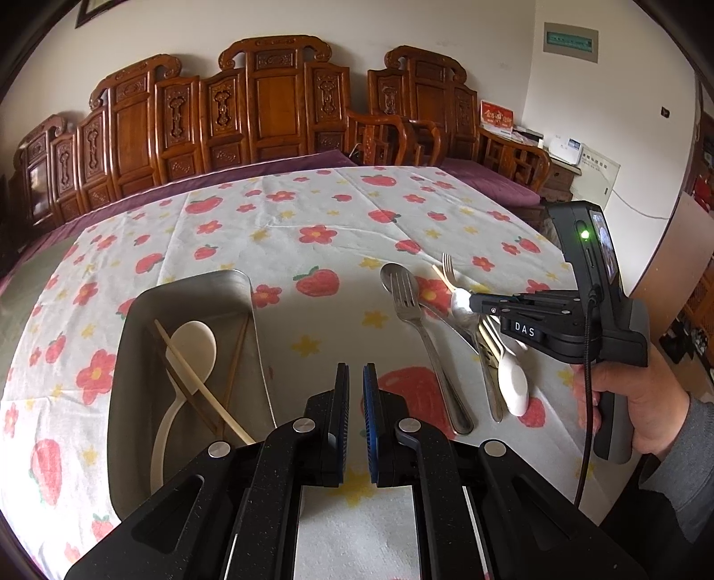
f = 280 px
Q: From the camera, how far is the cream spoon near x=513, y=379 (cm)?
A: Approximately 20.4 cm
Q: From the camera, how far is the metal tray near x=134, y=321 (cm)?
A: Approximately 18.4 cm
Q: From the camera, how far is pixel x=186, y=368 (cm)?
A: Approximately 18.5 cm
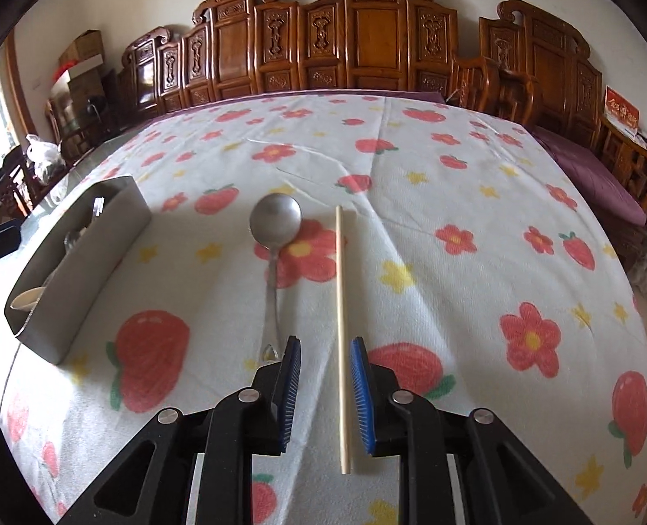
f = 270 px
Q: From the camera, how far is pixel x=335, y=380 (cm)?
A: Approximately 13.1 cm
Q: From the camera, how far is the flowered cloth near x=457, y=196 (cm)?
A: Approximately 23.2 cm
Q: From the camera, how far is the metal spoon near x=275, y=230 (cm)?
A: Approximately 20.2 cm
